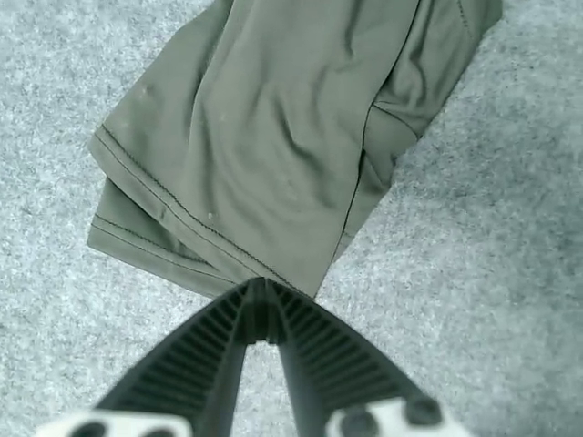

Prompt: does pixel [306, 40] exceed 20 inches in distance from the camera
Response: Nope

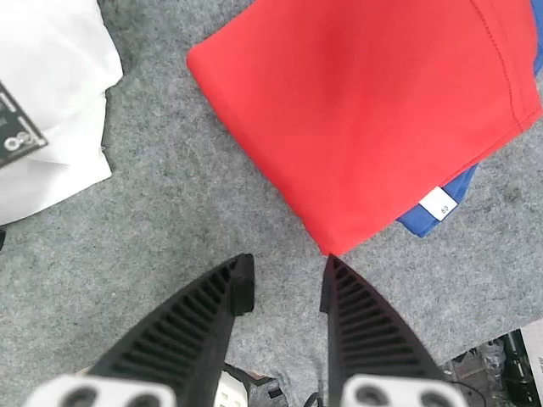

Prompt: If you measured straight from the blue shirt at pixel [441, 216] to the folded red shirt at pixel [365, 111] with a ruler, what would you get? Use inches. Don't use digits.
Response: Three inches

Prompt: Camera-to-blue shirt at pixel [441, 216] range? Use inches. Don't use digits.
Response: Nine inches

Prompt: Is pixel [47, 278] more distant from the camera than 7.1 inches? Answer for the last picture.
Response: Yep

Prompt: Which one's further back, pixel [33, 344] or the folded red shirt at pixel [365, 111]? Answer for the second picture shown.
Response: Pixel [33, 344]

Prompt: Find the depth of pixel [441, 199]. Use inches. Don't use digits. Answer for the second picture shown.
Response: Nine inches

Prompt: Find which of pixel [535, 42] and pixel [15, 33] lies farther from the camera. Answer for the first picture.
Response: Pixel [15, 33]

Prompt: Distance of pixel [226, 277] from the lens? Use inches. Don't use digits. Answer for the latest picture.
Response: Five inches

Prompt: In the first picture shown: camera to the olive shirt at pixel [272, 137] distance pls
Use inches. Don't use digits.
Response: Nine inches

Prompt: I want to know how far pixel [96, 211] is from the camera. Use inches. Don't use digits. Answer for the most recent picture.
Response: Ten inches

